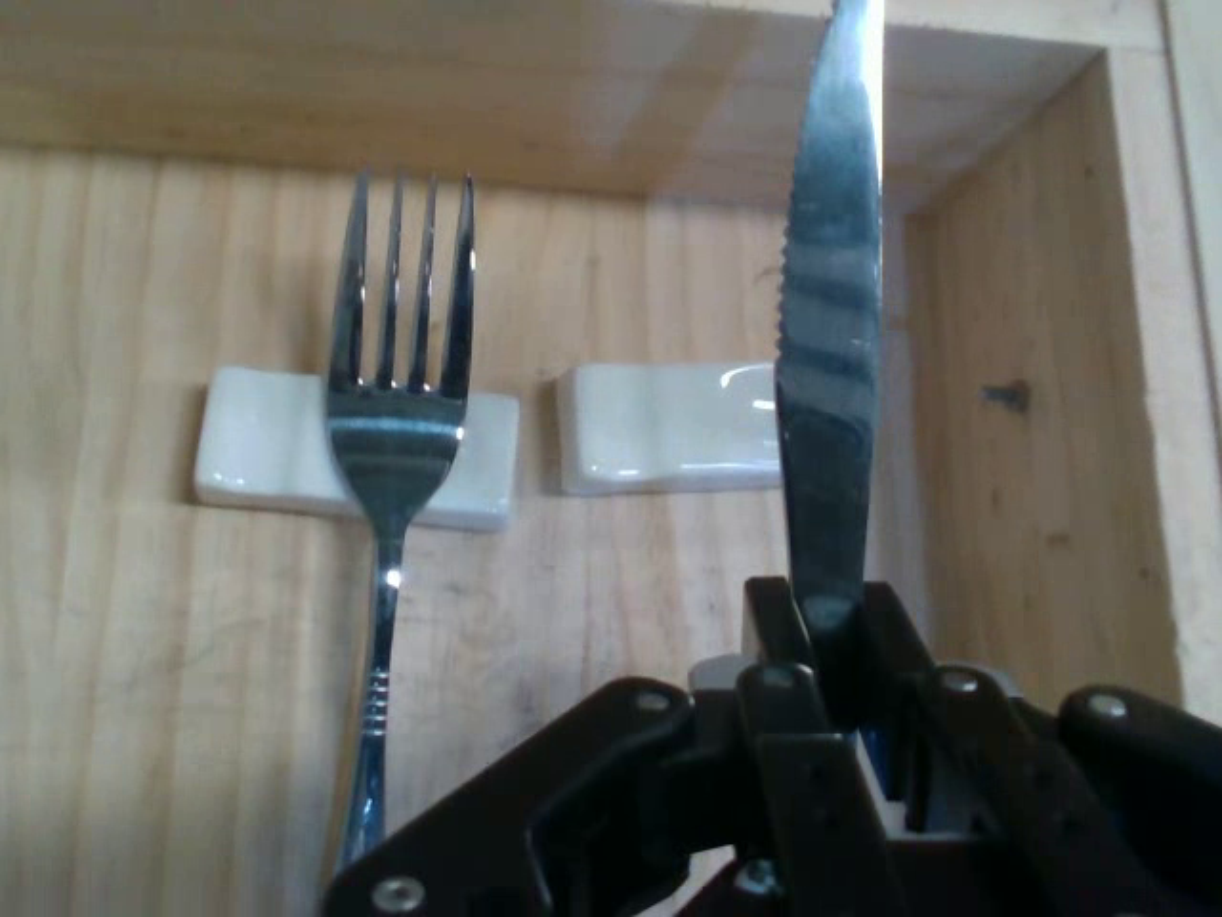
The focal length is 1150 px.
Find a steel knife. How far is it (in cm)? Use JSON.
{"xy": [833, 365], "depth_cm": 17.0}
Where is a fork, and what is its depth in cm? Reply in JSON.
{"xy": [392, 442], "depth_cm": 27.1}
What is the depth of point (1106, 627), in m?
0.248
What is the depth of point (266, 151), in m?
0.298
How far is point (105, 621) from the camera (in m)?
0.269
